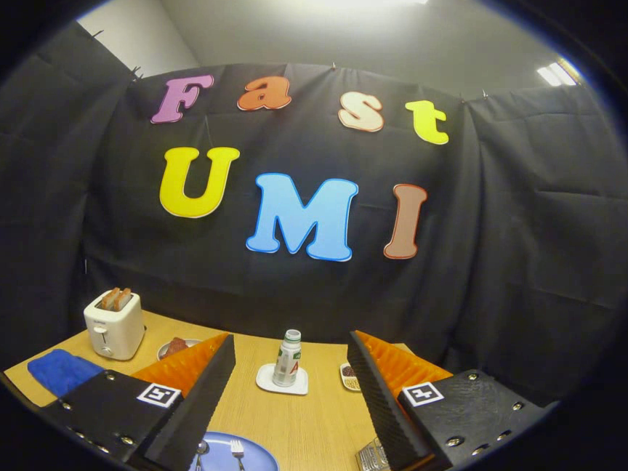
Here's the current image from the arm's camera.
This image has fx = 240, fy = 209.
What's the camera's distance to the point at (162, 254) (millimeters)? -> 755 millimeters
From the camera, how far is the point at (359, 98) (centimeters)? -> 76.1 centimeters
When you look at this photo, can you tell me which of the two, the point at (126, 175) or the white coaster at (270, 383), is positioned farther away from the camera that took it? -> the point at (126, 175)
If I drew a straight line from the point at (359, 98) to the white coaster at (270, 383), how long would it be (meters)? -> 1.116 meters
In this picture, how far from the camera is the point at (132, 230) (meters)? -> 0.741 meters
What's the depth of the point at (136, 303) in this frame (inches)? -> 20.6 inches
